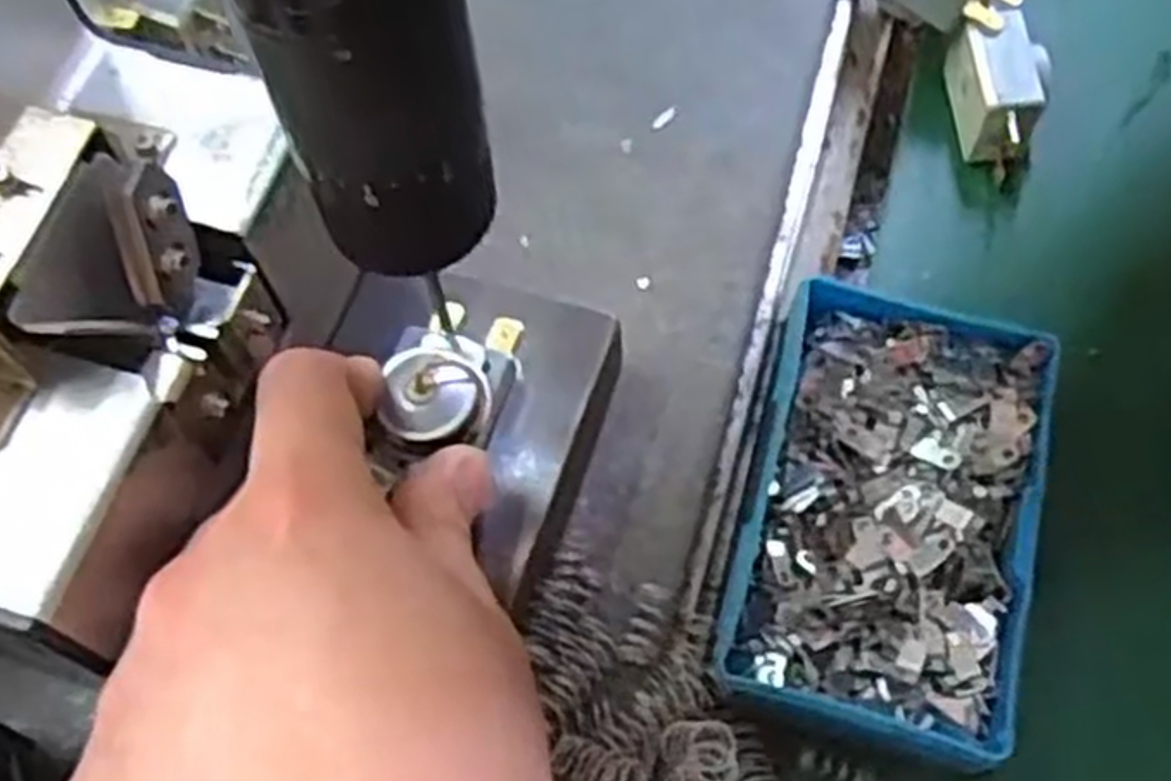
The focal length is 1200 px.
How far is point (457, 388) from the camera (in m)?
0.27
